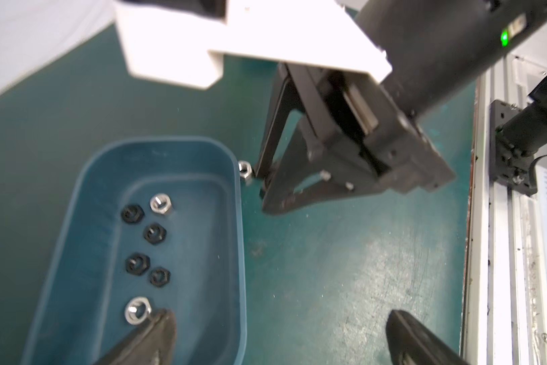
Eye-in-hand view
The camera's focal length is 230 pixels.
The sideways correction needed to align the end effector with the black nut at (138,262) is 5 inches to the left.
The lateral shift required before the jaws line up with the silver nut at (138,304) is 4 inches to the left.
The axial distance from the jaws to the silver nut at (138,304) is 2 inches.
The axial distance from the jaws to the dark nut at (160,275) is 3 inches.
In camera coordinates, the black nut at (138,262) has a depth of 7 inches.
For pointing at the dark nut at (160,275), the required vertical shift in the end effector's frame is down.
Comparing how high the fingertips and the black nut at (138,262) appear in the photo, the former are lower.
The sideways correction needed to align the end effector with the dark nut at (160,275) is 4 inches to the left.
